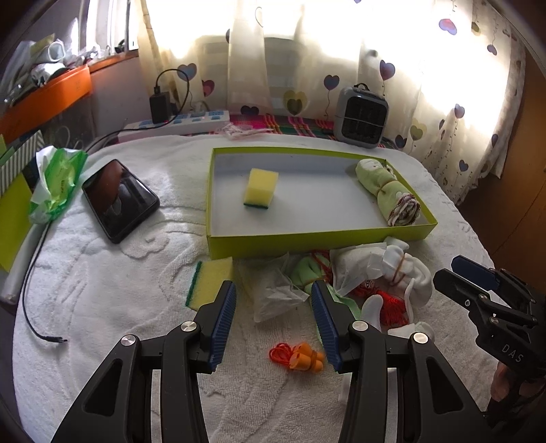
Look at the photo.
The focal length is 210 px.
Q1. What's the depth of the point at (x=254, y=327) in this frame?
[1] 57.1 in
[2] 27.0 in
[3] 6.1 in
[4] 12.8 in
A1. [3] 6.1 in

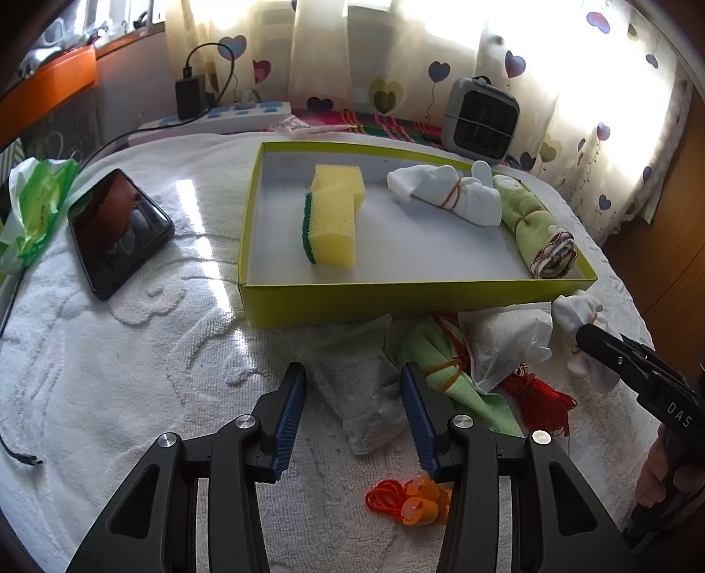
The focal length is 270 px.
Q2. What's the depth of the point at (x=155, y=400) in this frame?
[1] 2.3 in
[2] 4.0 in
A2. [2] 4.0 in

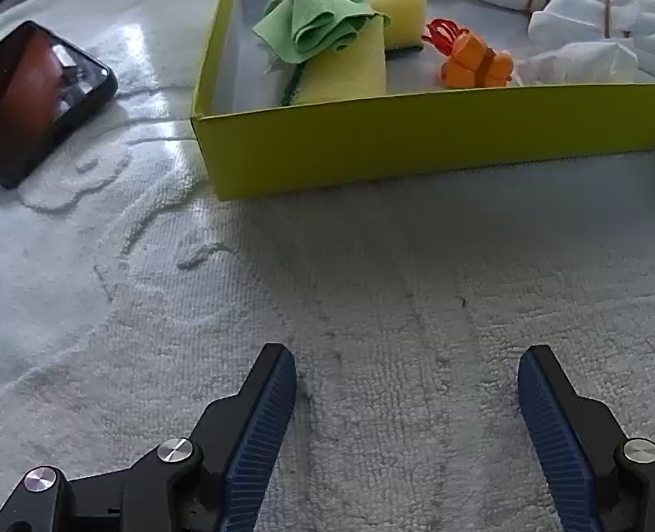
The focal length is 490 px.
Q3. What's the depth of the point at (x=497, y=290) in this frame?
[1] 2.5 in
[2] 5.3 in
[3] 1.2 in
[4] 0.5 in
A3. [2] 5.3 in

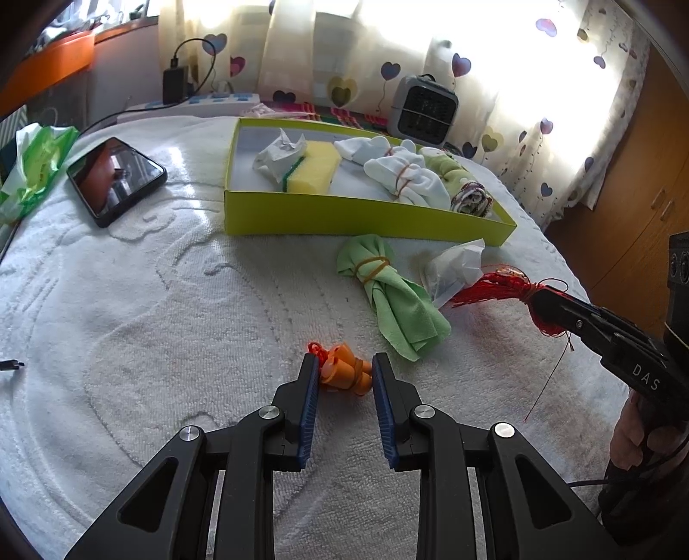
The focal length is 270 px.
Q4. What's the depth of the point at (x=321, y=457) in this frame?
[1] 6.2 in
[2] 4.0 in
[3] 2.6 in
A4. [2] 4.0 in

